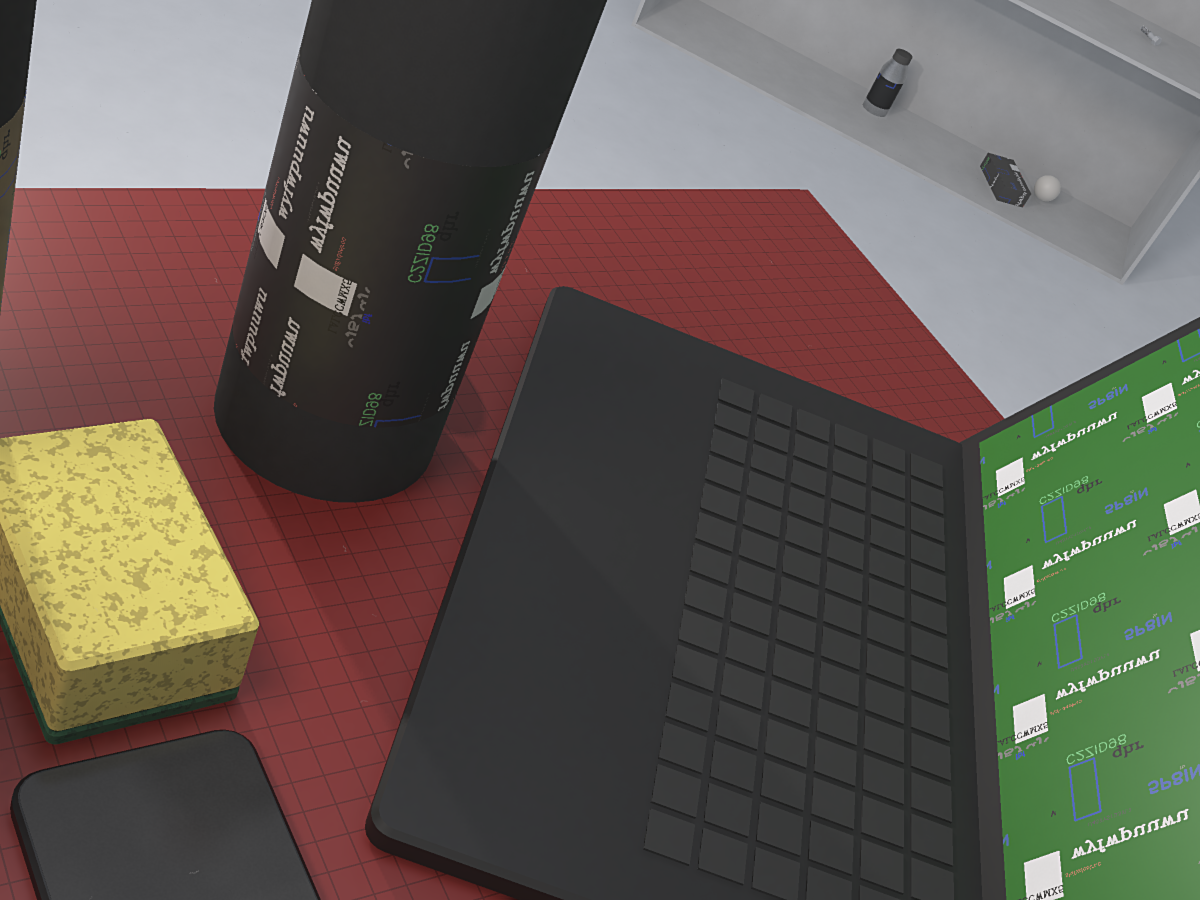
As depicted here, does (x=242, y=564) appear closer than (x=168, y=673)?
No

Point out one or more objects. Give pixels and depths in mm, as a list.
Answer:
- laptop (811, 639): 584 mm

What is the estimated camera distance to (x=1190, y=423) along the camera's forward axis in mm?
616

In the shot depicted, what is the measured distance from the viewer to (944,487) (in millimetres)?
690

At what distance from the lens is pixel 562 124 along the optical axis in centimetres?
215.7

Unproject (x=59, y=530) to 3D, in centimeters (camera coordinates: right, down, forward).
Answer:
(-16.6, 2.5, 46.4)

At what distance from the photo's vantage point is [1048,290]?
2.308 meters

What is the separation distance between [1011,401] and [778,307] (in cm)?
134.4

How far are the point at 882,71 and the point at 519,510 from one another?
208.4 cm

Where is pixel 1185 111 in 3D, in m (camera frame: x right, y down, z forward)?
(0.944, -0.546, 2.434)

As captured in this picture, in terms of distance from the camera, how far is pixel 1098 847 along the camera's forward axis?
19.75 inches

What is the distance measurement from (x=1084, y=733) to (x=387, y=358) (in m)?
0.281

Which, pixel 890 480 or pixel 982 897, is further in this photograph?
pixel 890 480

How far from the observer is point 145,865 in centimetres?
42.8

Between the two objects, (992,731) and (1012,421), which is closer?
(992,731)

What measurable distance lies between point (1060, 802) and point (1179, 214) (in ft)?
7.874

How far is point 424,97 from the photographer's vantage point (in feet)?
1.492

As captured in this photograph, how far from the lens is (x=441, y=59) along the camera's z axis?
0.446 metres
